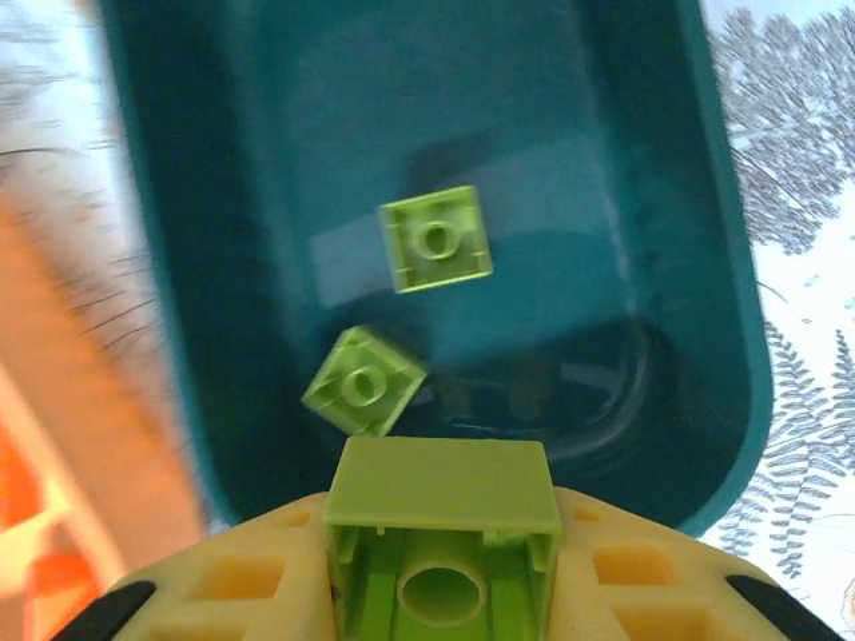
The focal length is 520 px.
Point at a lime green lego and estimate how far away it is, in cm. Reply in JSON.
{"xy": [444, 526], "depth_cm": 6.9}
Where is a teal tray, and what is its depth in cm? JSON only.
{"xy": [283, 119], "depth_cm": 21.0}
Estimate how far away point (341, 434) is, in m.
0.210
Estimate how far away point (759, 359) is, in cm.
13.0
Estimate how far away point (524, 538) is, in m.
0.076
